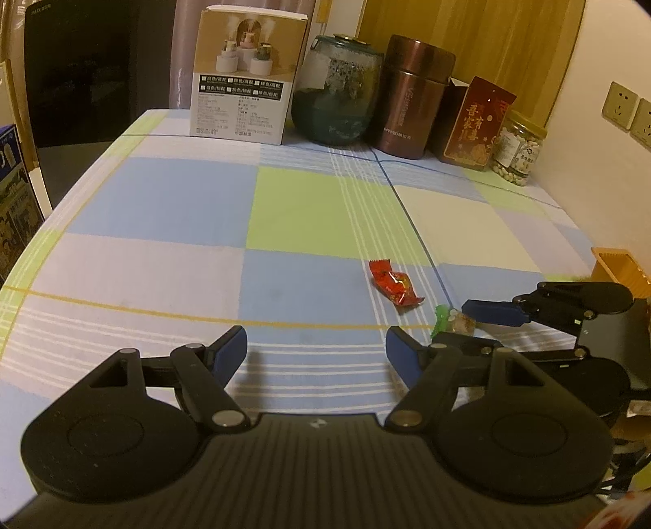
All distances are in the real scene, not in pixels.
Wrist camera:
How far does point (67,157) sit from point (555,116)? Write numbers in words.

one hundred seventeen centimetres

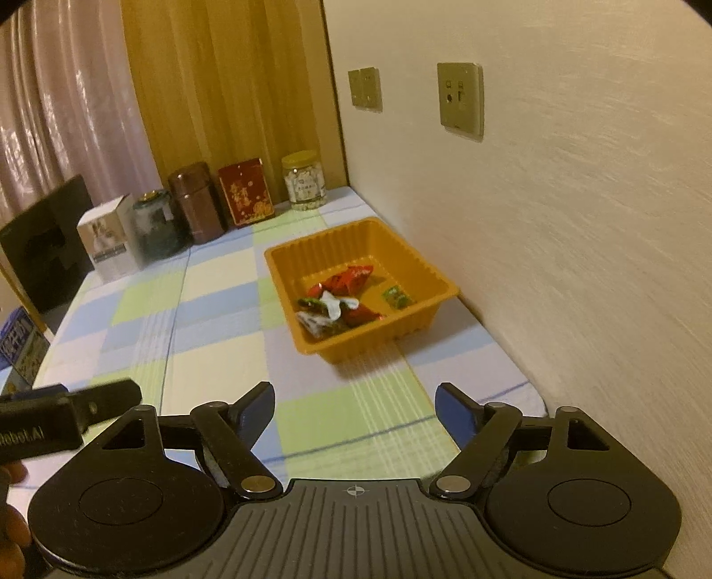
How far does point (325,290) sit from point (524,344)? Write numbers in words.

thirty-one centimetres

